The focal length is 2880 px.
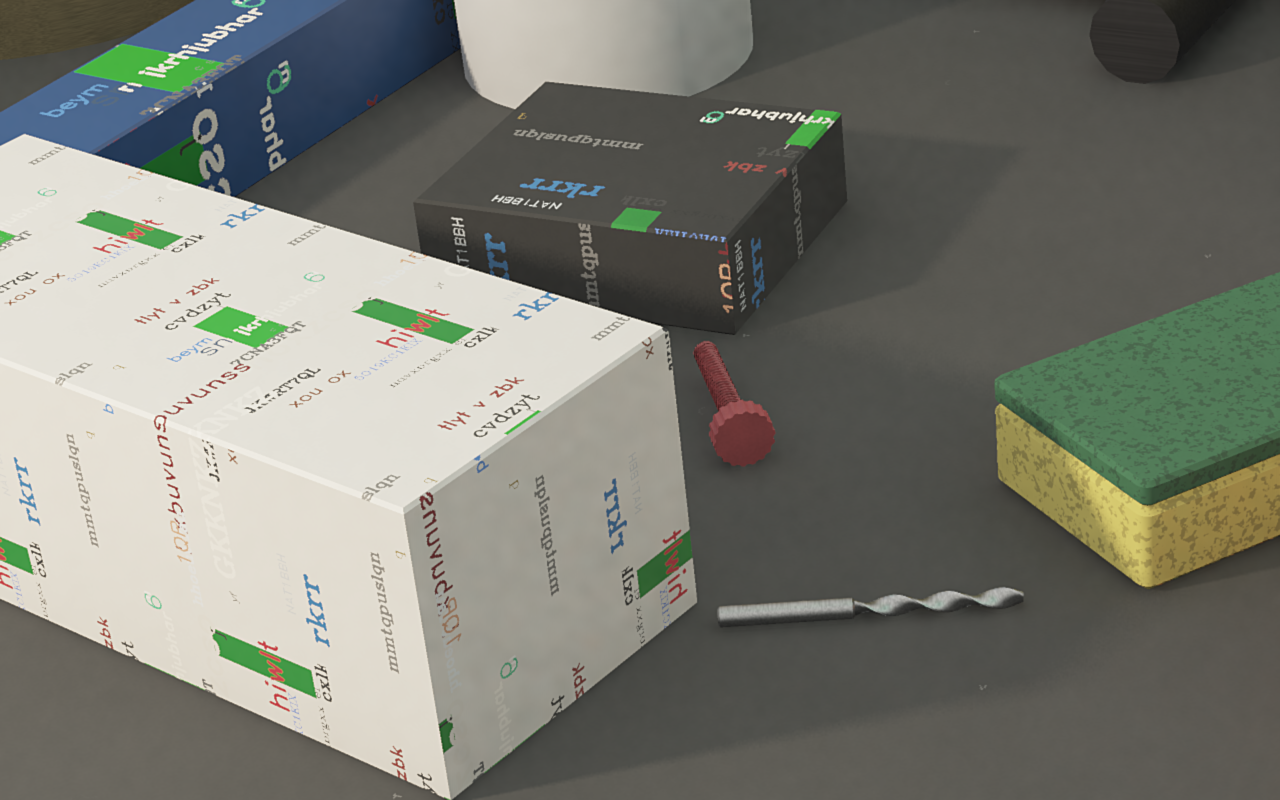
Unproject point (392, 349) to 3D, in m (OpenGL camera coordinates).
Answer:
(-0.050, 0.010, -0.583)

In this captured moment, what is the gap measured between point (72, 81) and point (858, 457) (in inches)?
10.63

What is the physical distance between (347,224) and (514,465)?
0.823ft

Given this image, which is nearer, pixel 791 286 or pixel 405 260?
pixel 405 260

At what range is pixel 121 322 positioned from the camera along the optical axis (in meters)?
0.605

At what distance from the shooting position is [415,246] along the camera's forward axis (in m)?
0.773

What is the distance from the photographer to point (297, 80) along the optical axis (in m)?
0.822

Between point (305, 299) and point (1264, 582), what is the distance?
0.209 metres

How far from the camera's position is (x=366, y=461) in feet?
1.791

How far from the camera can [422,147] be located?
82.7cm

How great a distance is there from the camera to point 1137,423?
0.608 metres

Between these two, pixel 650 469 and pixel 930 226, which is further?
pixel 930 226

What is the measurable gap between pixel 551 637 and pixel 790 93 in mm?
299

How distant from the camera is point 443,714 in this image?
0.554 metres

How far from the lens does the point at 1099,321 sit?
2.305ft

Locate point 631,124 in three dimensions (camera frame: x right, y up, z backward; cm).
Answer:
(-0.2, 7.3, -76.2)

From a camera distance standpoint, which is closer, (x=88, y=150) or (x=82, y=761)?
(x=82, y=761)
